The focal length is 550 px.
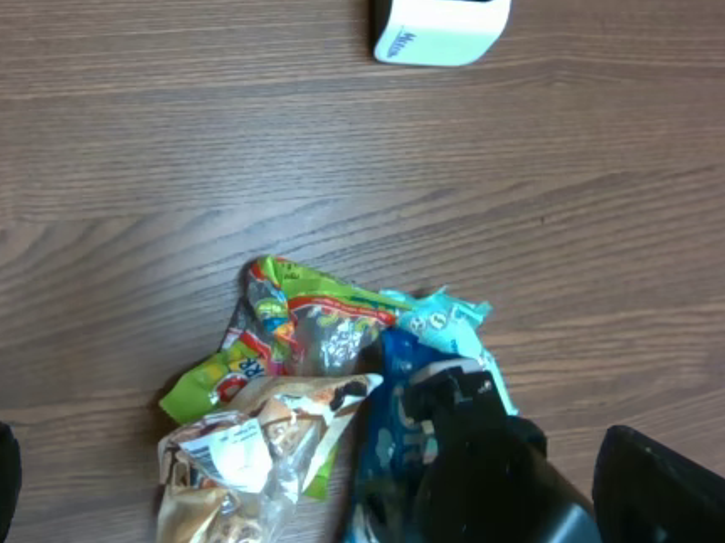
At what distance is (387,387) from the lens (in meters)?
0.389

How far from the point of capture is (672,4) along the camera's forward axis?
0.527m

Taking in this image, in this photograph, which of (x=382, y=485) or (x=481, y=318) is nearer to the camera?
(x=382, y=485)

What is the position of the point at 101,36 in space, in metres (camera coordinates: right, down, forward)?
(-0.189, -0.172, 0.374)

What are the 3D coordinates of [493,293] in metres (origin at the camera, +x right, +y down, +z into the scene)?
(0.106, 0.018, 0.462)

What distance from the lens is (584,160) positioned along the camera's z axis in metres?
0.493

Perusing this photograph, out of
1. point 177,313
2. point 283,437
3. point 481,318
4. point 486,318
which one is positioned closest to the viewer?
point 283,437

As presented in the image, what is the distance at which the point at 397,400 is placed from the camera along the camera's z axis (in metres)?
0.368

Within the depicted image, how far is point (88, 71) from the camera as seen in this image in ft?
1.216

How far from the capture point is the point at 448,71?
1.498 ft

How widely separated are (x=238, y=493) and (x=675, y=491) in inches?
11.12

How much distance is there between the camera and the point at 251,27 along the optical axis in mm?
408

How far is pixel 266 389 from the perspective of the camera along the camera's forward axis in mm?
345

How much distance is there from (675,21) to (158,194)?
0.488 meters

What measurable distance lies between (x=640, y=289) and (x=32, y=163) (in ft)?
1.649

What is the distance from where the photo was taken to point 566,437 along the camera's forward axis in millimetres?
479

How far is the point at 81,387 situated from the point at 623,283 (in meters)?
0.448

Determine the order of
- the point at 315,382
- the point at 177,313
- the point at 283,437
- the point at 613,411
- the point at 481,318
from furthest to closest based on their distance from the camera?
1. the point at 613,411
2. the point at 481,318
3. the point at 177,313
4. the point at 315,382
5. the point at 283,437

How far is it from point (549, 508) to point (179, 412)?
25.0 centimetres

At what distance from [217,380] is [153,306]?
72 mm

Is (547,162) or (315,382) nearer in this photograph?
(315,382)

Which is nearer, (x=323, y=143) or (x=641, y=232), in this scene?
(x=323, y=143)

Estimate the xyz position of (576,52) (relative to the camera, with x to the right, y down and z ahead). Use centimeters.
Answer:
(18.4, -19.1, 49.4)
